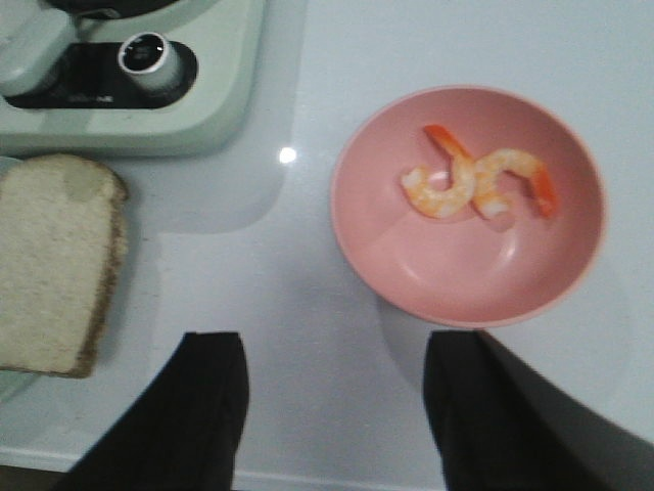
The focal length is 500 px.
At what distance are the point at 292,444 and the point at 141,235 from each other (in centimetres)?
17.0

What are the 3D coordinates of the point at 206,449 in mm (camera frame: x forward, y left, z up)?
(78, 18, -33)

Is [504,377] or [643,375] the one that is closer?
[504,377]

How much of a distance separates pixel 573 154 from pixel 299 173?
0.544ft

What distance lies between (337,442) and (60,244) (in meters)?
0.20

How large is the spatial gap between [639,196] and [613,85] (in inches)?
3.13

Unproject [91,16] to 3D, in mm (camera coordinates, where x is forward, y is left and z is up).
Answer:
(336, 154, 143)

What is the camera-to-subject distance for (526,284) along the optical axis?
0.873ft

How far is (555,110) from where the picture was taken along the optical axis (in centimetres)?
32.9

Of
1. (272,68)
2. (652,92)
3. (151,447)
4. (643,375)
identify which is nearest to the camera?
(151,447)

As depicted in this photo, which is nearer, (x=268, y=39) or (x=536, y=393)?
(x=536, y=393)

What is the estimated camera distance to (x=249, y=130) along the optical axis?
0.36 meters

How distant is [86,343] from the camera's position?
0.941 ft

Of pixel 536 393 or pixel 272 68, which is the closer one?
pixel 536 393

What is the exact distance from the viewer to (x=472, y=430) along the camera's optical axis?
83mm

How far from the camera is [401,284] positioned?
0.28 meters

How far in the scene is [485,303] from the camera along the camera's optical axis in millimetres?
270

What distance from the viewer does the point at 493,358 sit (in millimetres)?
97

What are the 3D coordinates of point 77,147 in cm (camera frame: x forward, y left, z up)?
(33.5, 16.3, 5.7)

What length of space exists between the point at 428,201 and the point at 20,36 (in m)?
0.25

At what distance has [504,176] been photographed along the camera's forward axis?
0.30 metres

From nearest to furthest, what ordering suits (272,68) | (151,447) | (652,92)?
(151,447) → (652,92) → (272,68)

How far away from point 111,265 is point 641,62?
0.36m
